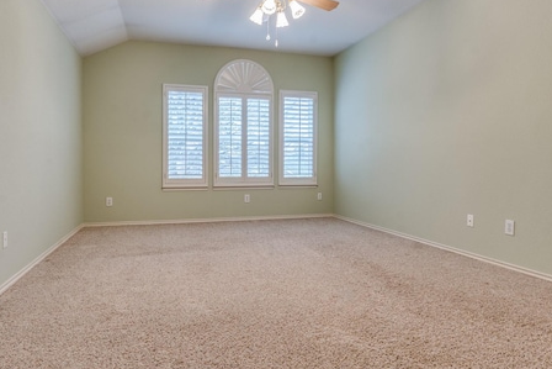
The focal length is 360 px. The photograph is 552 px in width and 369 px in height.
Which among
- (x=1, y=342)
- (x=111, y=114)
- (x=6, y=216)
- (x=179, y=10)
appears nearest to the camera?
(x=1, y=342)

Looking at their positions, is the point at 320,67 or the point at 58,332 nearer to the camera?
the point at 58,332

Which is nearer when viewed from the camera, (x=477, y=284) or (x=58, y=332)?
(x=58, y=332)

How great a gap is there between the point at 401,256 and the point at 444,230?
640 mm

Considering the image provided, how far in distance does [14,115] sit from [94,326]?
1789mm

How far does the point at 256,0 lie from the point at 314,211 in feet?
10.9

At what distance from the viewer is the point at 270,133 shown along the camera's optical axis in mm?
5598

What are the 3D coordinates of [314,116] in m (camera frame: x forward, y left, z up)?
(5.79, -0.62, 1.11)

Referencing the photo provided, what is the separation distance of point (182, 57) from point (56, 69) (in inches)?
75.0

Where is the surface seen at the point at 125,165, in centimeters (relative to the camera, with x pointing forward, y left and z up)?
(504, 216, 27)

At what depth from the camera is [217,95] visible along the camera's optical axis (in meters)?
5.32

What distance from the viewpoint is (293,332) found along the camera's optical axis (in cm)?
186

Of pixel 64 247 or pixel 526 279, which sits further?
pixel 64 247

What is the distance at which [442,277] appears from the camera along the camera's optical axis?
281cm

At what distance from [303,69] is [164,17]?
237 centimetres

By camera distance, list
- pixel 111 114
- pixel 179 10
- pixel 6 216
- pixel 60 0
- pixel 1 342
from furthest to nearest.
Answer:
pixel 111 114 > pixel 179 10 > pixel 60 0 > pixel 6 216 > pixel 1 342

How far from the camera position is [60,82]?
3.87 meters

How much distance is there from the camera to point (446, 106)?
365cm

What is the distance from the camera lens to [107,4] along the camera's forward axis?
3.62 meters

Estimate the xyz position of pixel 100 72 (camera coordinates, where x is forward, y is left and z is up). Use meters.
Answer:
(4.88, 2.47, 1.58)

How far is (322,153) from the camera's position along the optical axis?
19.2 ft

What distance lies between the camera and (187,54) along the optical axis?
520cm

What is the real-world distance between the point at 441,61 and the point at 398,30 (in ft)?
2.82
